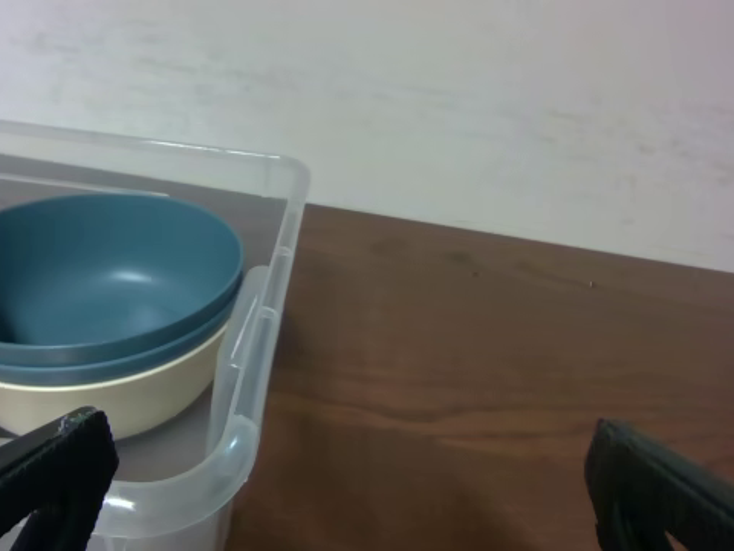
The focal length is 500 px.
Please tell me the depth of the point at (494, 43) as seen from the camera. Use m. 0.512 metres
How far into the scene is the point at (393, 242), counting from the camera? Use m. 0.574 metres
How far is the point at (78, 55) to the point at (607, 227)? Use m. 0.649 metres
camera to the point at (227, 271) distance pls
Use m. 0.301 metres
Taking depth into account, what's the distance between the point at (393, 242) and the point at (494, 43)? Use m. 0.232 metres
